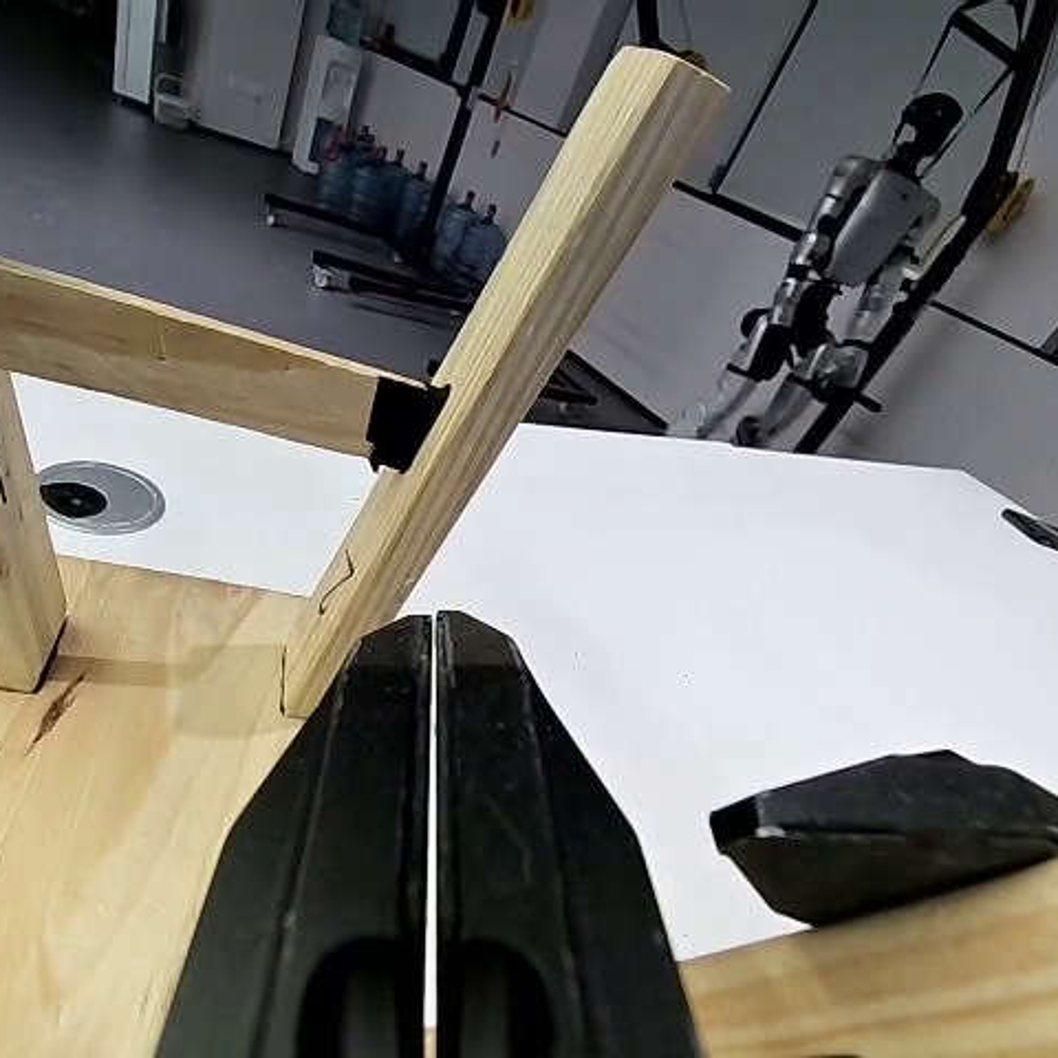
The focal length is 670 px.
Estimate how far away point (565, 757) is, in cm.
7.0
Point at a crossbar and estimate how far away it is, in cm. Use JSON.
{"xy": [164, 349], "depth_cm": 16.2}
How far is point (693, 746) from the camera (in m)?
0.34
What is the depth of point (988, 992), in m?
0.08
